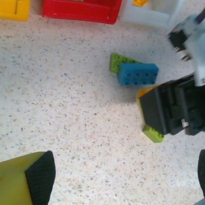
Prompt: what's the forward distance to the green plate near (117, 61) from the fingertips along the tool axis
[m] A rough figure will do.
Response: about 0.28 m

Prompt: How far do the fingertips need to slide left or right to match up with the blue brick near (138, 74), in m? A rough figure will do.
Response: 0.02 m right

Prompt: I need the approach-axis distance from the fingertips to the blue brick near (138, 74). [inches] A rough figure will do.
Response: about 10 in

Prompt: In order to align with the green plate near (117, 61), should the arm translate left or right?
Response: left

